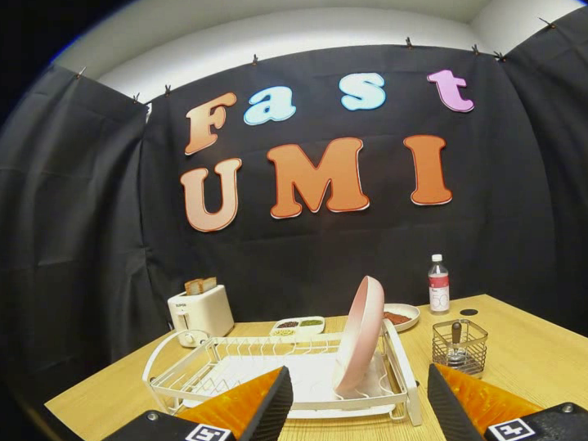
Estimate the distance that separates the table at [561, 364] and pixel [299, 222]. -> 85.2 centimeters.
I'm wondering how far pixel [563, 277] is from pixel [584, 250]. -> 16.1 centimeters.
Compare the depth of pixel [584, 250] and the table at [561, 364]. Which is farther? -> Pixel [584, 250].
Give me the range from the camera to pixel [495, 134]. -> 78.4 centimeters.
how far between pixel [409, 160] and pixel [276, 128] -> 50.2 centimeters.
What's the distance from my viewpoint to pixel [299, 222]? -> 90.8 centimeters.
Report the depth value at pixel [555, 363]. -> 20.8 centimeters.
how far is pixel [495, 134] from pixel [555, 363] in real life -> 95.9 centimeters.
